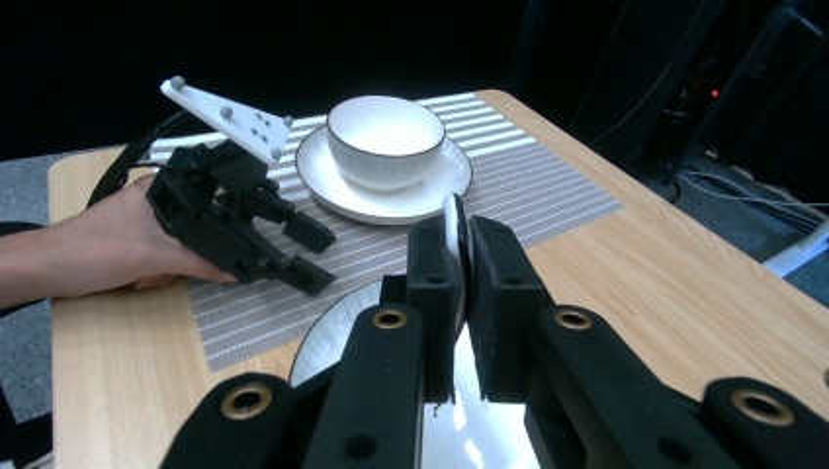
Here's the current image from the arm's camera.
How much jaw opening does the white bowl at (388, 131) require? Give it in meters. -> 0.107 m
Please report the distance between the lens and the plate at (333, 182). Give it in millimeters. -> 436 mm
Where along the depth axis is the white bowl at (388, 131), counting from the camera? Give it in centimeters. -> 45.0 cm
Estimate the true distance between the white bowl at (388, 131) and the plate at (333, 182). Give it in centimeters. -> 7.9 cm
